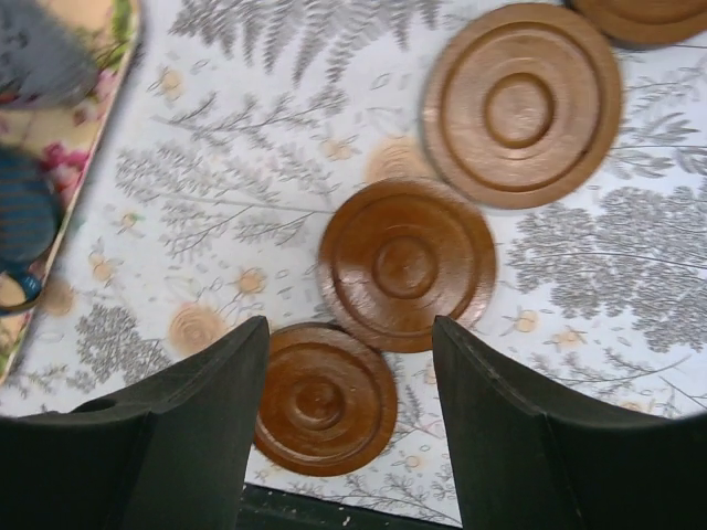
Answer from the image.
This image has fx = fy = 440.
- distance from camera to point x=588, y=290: 26.8 centimetres
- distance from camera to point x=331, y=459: 29.7 centimetres
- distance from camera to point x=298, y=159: 26.7 centimetres
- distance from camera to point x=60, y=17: 25.8 centimetres
